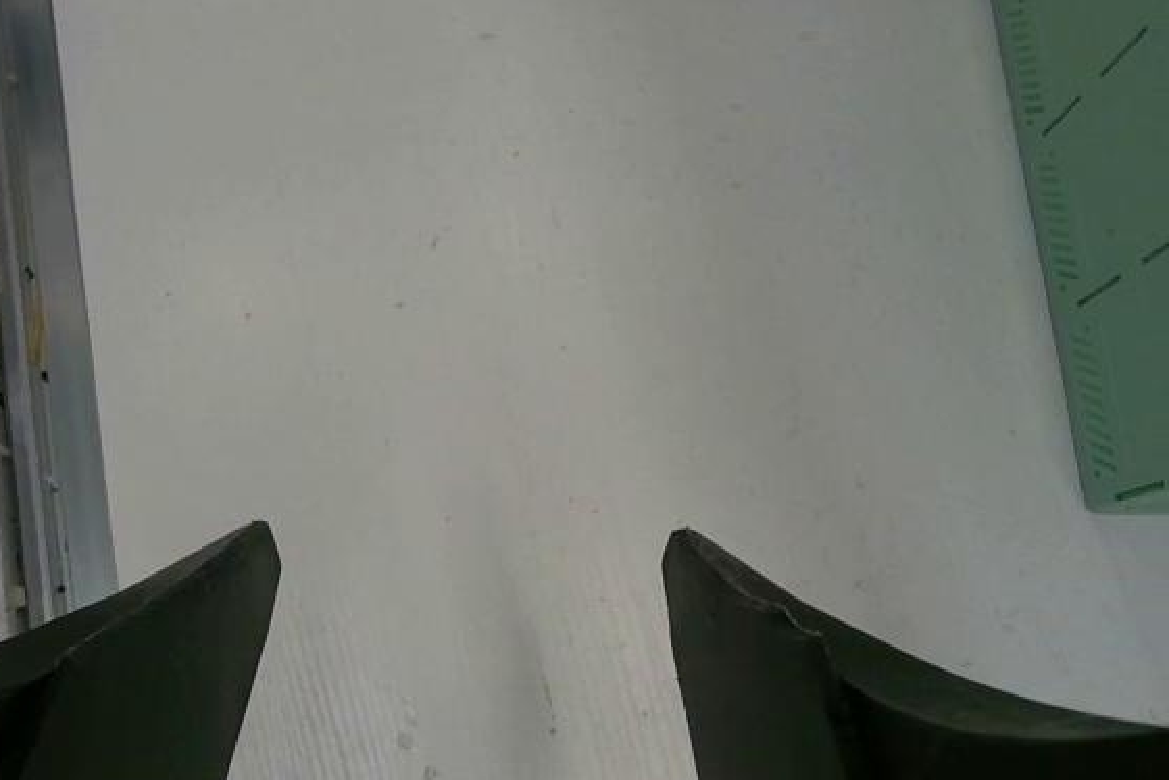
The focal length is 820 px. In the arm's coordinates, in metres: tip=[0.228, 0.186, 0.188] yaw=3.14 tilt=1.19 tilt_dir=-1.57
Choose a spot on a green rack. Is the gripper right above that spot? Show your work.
Green rack: at (1078, 9)
Going straight down, the gripper lands at: (484, 636)
Offset right in the image ~ 0.236 m
Offset up in the image ~ 0.241 m
Image right, in the arm's axes = (cos(yaw), sin(yaw)) = (cos(3.14), sin(3.14)) = (-1.000, 0.002)
Image up, in the arm's axes = (-sin(yaw), cos(yaw)) = (-0.002, -1.000)
Move = offset right * image right + offset up * image up = 0.236 * (-1.000, 0.002) + 0.241 * (-0.002, -1.000) = (-0.236, -0.241) m
Target = tip + move = (0.228, 0.186) + (-0.236, -0.241) = (-0.008, -0.055) m
Distance to move = sqrt((-0.236)**2 + (-0.241)**2) = 0.337 m
Lined up (within 0.02 m)? 0.337 >= 0.02, so no
